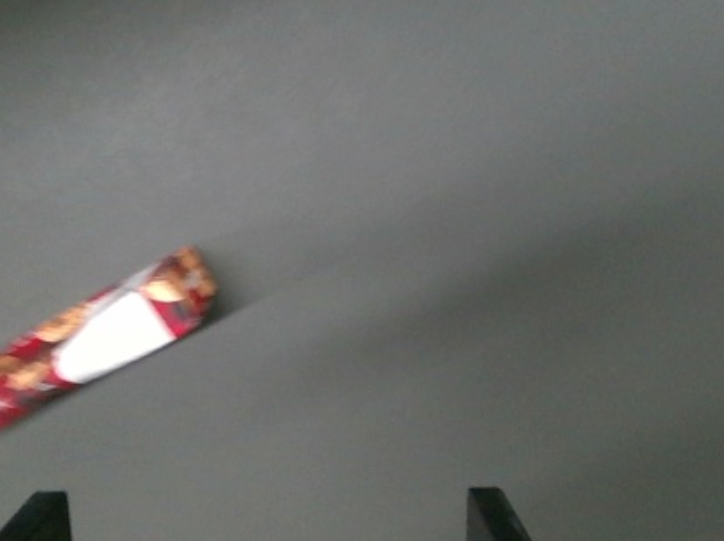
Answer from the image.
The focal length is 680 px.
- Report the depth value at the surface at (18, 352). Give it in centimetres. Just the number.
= 49.6
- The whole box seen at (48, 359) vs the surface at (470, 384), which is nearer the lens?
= whole box seen at (48, 359)
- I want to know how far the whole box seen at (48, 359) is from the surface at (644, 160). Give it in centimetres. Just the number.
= 44.8
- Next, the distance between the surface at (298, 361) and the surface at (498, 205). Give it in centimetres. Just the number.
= 19.4
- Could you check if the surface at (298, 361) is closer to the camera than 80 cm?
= yes
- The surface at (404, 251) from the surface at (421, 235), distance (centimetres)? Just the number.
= 1.8
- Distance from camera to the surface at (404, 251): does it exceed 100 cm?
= no
